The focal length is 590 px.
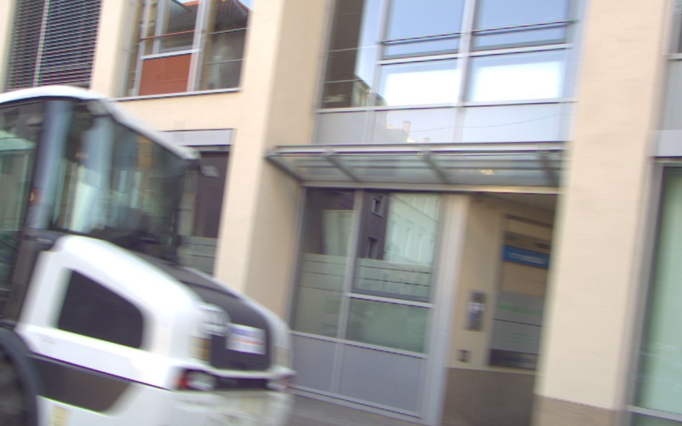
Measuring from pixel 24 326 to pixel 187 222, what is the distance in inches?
57.6

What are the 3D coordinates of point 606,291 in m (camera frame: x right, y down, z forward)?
(2.48, 0.72, 5.79)

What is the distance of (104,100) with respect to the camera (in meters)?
3.64

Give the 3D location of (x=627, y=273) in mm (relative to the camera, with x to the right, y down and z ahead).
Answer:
(2645, 562, 5765)

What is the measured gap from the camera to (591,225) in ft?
19.6

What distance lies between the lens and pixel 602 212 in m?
5.94

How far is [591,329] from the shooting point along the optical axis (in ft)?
19.0

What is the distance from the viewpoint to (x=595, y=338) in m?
5.75

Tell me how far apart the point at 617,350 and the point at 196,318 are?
14.2 ft

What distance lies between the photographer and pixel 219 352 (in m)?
3.13

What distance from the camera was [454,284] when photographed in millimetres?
7648

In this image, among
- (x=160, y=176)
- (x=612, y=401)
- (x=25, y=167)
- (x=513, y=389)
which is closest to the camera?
(x=25, y=167)

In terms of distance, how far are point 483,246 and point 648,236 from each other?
2.23m

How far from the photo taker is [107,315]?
3256 millimetres

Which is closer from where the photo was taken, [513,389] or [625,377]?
[625,377]

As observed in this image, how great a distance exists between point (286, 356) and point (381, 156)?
4.15m

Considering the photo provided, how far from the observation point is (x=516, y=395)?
8.02 m

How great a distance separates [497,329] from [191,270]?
16.3ft

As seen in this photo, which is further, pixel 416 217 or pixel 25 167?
pixel 416 217

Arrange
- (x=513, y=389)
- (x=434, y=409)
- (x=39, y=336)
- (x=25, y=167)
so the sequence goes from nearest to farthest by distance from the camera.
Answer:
(x=39, y=336)
(x=25, y=167)
(x=434, y=409)
(x=513, y=389)

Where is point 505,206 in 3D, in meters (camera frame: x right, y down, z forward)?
(2.14, -0.06, 8.07)

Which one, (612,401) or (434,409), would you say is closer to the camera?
(612,401)

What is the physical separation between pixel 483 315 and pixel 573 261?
1.97m
